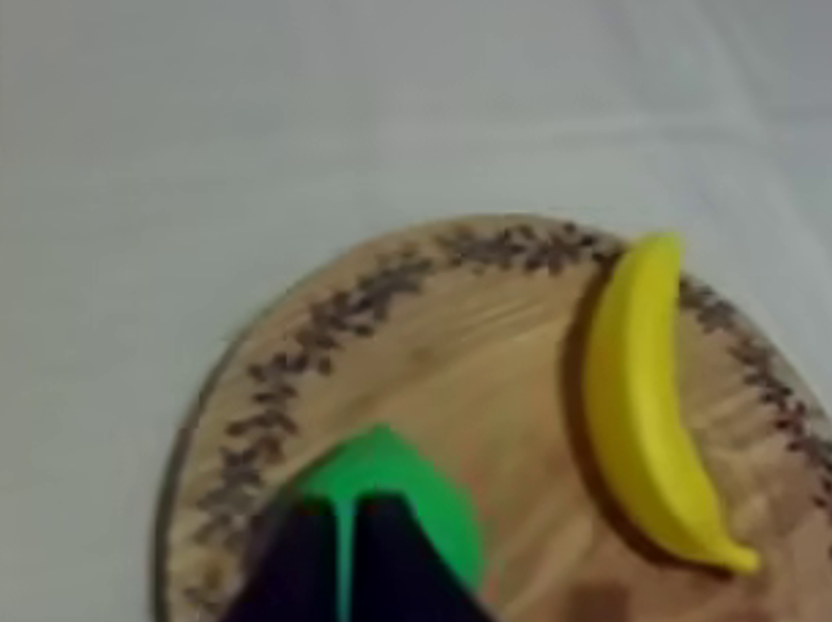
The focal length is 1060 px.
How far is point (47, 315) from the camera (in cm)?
40.6
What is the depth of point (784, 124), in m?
0.60
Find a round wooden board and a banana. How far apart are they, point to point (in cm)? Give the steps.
Round wooden board: at (421, 339), depth ≈ 44.0 cm
Banana: at (639, 435), depth ≈ 41.2 cm
Gap in the image plane ≈ 9.5 cm
Depth gap = 44.0 - 41.2 = 2.8 cm
Total distance = √(gap in the image plane² + depth gap²) = √(9.5² + 2.8²) = 9.9 cm
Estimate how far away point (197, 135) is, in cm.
46.8
